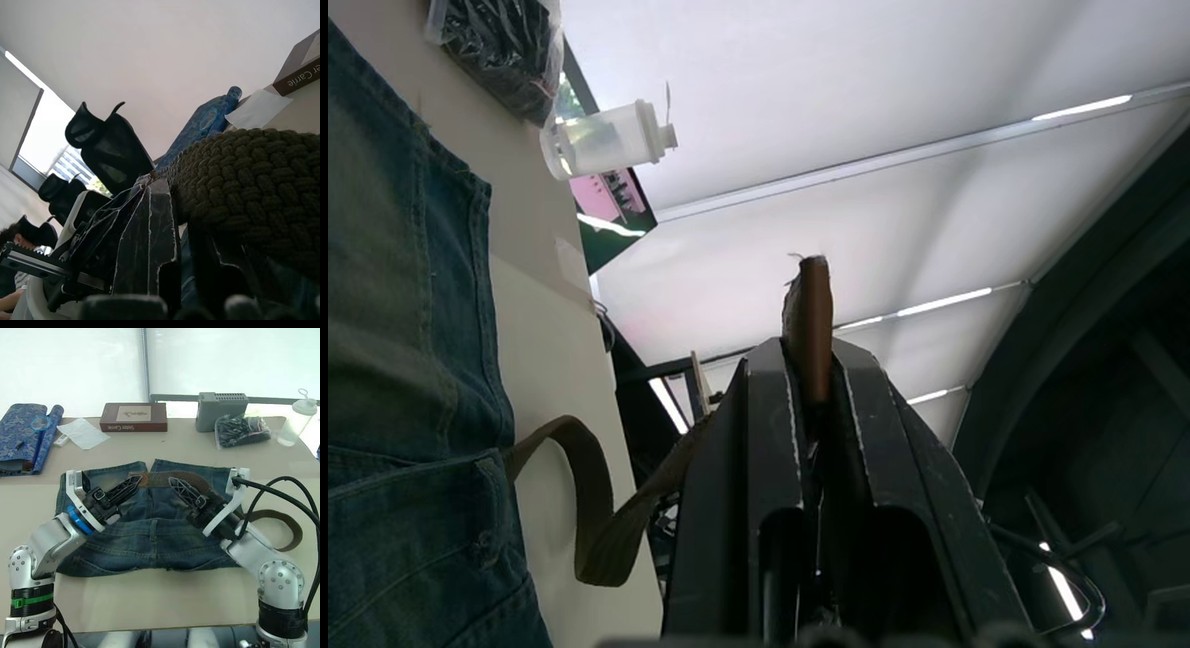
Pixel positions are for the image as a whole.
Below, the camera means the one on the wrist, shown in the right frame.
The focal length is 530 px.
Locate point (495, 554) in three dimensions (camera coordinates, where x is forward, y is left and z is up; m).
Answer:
(0.257, 0.127, -0.113)

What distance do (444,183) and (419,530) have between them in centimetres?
22.0

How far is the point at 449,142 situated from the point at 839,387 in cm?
40.7

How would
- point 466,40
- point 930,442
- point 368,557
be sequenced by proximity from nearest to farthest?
point 930,442, point 368,557, point 466,40

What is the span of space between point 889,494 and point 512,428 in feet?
1.023

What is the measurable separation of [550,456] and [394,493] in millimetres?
195

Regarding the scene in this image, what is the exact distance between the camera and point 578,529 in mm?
406

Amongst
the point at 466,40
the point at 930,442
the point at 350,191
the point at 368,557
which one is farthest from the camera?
the point at 466,40

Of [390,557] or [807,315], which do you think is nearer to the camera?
[807,315]

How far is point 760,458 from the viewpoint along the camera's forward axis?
0.206 feet

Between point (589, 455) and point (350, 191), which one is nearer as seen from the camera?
point (350, 191)

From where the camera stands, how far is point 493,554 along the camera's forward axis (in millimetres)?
256

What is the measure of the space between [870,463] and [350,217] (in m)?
0.273

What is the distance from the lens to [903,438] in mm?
67

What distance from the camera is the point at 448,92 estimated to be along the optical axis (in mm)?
400

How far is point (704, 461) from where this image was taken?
6.6 centimetres

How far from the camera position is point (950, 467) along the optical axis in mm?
64

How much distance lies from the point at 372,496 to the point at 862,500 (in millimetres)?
203

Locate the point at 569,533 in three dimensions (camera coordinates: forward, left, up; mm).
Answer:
(388, 137, -156)

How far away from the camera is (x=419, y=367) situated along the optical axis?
254 millimetres

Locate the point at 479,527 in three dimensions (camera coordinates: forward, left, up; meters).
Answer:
(0.254, 0.133, -0.099)

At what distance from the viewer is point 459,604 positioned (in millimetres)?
227

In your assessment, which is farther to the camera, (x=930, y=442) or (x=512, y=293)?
(x=512, y=293)
